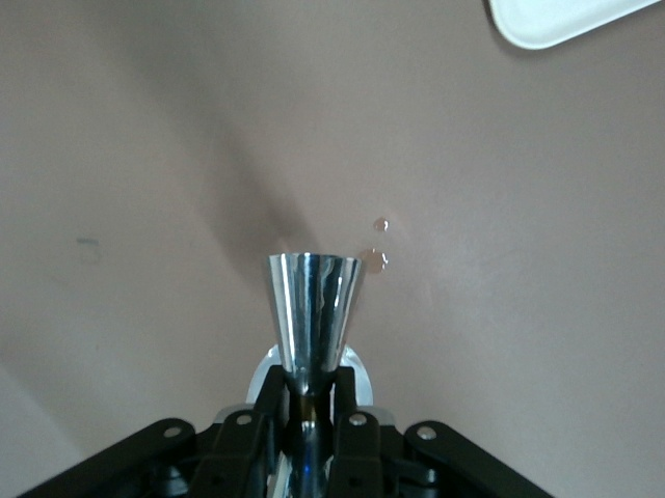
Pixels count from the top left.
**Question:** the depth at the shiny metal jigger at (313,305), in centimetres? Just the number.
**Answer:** 14.3

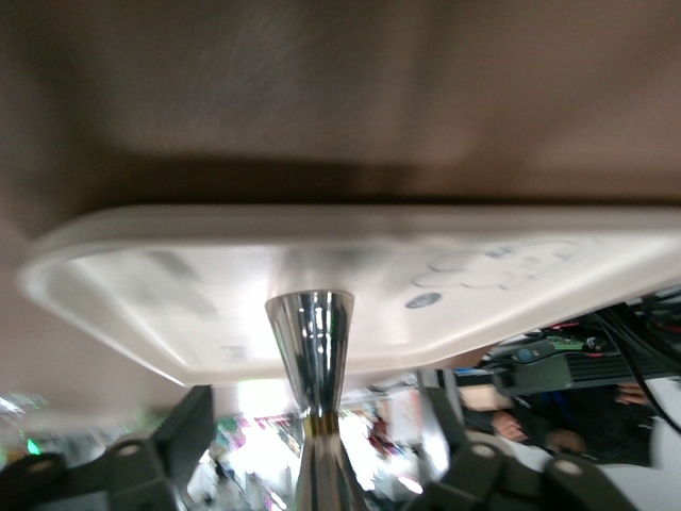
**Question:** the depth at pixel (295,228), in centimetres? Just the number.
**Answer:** 10.4

